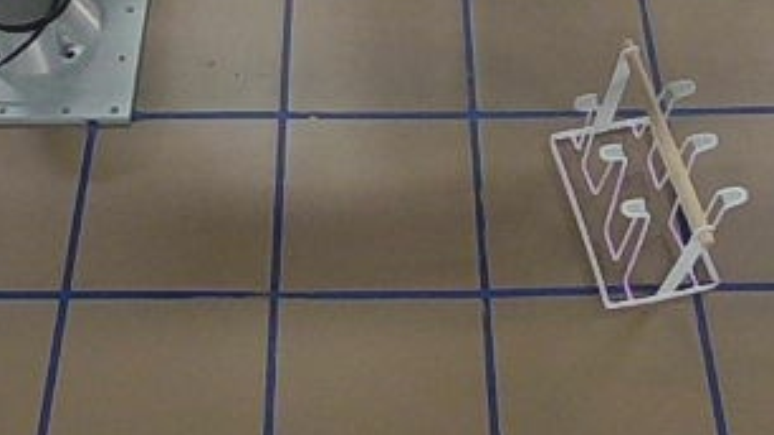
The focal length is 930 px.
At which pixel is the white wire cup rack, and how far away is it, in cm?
(631, 175), 113.6 cm
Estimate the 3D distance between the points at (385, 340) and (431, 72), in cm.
36.8
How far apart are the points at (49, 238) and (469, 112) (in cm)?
53.2
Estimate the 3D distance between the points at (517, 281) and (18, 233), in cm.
58.6
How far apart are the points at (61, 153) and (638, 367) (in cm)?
72.9
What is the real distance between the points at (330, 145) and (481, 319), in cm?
28.7
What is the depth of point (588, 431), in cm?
98.3
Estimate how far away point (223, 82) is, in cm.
121.1
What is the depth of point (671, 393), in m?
1.002
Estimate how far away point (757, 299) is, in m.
1.055
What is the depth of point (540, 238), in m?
1.095
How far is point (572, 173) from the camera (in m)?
1.128
